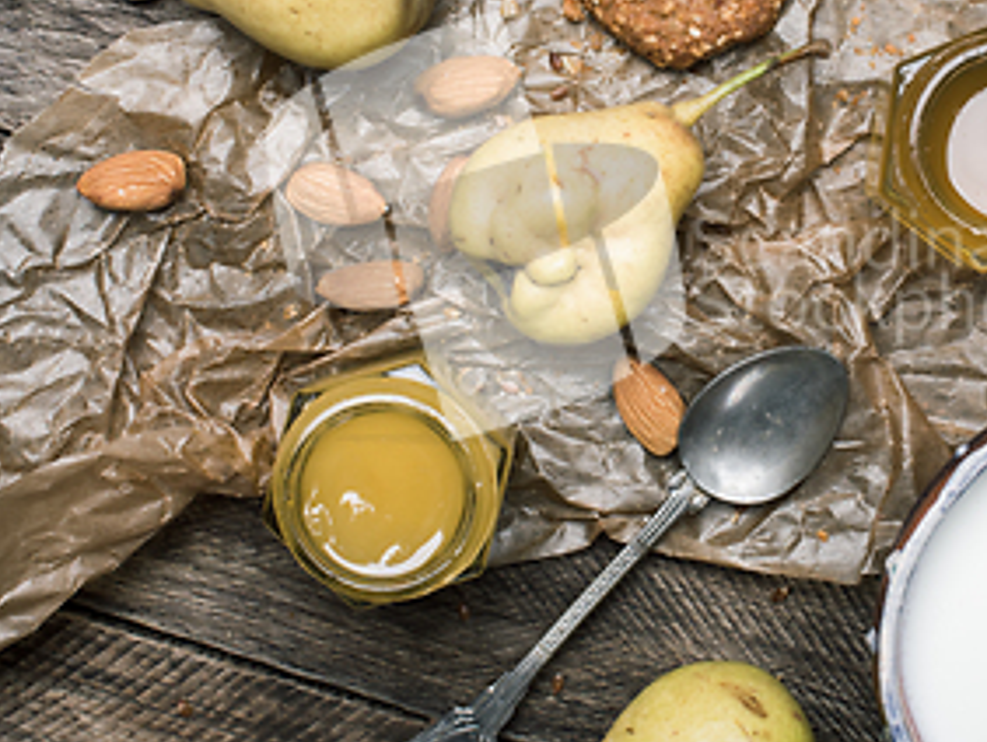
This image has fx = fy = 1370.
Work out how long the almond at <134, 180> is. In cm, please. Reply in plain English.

Maybe 2.5cm.

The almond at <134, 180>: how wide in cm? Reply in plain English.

1.3cm, roughly.

